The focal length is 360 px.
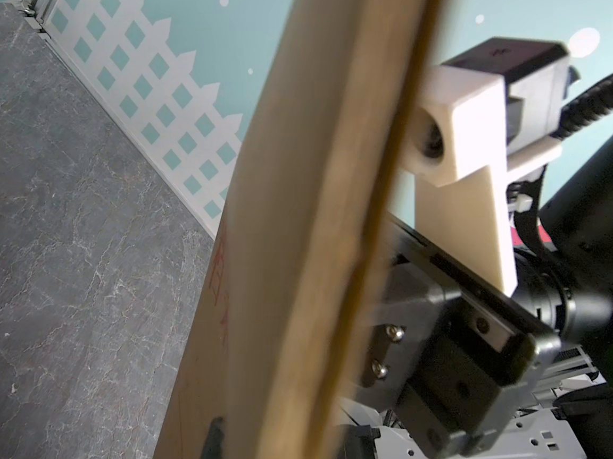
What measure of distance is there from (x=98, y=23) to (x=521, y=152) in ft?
2.25

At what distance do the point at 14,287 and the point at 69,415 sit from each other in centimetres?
13.4

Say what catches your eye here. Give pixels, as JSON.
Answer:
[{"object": "bag", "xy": [299, 261]}]

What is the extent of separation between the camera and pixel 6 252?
319 millimetres

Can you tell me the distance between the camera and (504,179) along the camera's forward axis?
14.1 centimetres

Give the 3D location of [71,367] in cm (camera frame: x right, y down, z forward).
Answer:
(-24.1, 13.4, 32.2)

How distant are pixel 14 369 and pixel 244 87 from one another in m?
0.49

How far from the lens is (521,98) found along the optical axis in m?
0.13

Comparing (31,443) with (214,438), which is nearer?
(214,438)

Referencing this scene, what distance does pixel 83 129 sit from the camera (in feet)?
1.61

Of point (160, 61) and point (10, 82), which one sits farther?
point (160, 61)

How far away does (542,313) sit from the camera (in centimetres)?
19.2

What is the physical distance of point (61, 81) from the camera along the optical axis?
499 mm

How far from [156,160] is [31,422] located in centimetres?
49.4

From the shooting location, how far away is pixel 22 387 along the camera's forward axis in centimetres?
27.8

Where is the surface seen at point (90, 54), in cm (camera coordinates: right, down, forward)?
(-39.6, -30.2, 59.5)

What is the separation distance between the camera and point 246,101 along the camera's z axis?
60.0 cm

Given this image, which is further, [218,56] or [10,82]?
[218,56]
